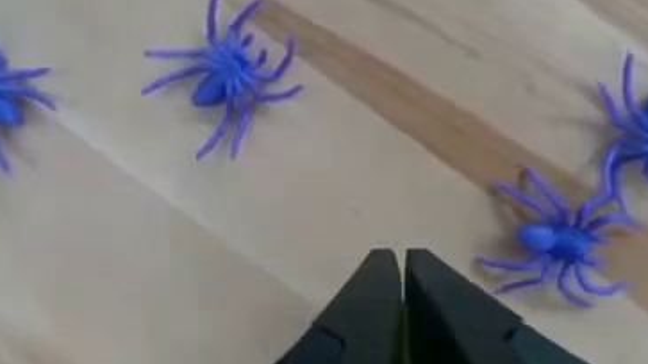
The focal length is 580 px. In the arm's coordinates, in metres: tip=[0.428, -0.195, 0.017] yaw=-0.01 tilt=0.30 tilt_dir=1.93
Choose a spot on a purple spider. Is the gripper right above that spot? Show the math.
Purple spider: at (231, 86)
Going straight down, the gripper lands at: (409, 250)
Error right in the image ≈ -0.039 m
Error up in the image ≈ 0.037 m
Image right, in the arm's axes = (cos(yaw), sin(yaw)) = (cos(-0.01), sin(-0.01)) = (1.000, -0.010)
Image up, in the arm's axes = (-sin(yaw), cos(yaw)) = (0.010, 1.000)
Move = error right * image right + error up * image up = -0.039 * (1.000, -0.010) + 0.037 * (0.010, 1.000) = (-0.039, 0.037) m
New position = tip + move = (0.428, -0.195) + (-0.039, 0.037) = (0.389, -0.158) m
Distance to move = sqrt((-0.039)^2 + 0.037^2) = 0.054 m
Lined up (within 0.02 m)? 0.054 >= 0.02, so no
